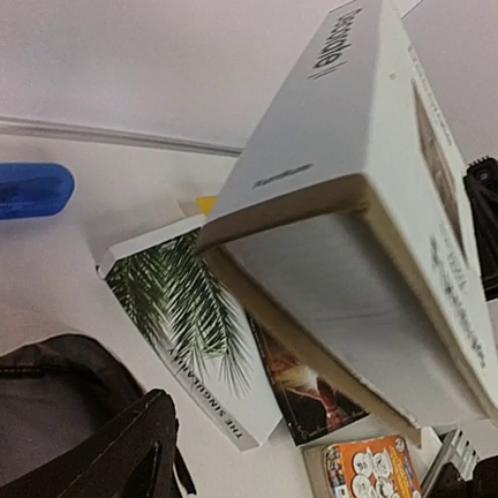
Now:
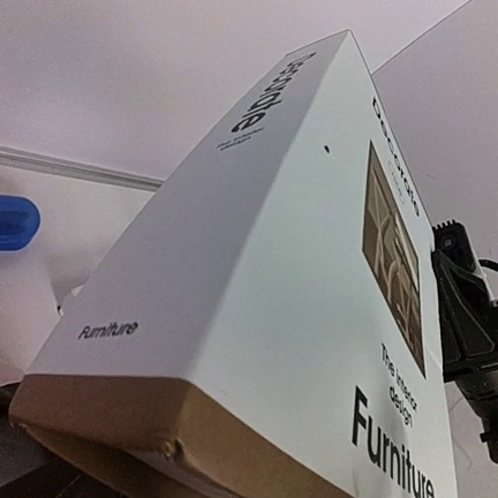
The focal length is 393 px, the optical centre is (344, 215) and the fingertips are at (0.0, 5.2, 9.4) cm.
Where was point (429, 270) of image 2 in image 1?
[463, 190]
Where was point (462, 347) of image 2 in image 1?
out of view
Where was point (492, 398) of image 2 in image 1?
out of view
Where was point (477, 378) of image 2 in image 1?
out of view
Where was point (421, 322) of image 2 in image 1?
[460, 225]
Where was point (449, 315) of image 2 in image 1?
[484, 233]
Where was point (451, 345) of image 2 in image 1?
[489, 261]
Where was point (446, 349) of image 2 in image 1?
[485, 265]
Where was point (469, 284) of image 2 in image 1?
out of view
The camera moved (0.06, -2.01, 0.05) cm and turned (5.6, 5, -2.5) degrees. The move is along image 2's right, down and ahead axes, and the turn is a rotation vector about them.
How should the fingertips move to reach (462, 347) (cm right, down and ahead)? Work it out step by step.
Same point in image 1: out of view, so can't triangulate
Depth by eye: about 25.6 cm
Right of the camera: about 8.3 cm
Down from the camera: about 9.2 cm
From the fingertips = (right, down, depth) - fingertips = (8.3, 9.2, 25.6) - (0.0, 5.2, 9.4) = (8.3, 4.0, 16.2) cm
Between the fingers? no
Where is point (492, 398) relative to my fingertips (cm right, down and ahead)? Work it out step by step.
Same point in image 1: out of view, so can't triangulate
Depth by eye: about 29.9 cm
Right of the camera: about 12.8 cm
Down from the camera: about 15.9 cm
From the fingertips = (right, down, depth) - fingertips = (12.8, 15.9, 29.9) - (0.0, 5.2, 9.4) = (12.8, 10.7, 20.5) cm
Between the fingers? no
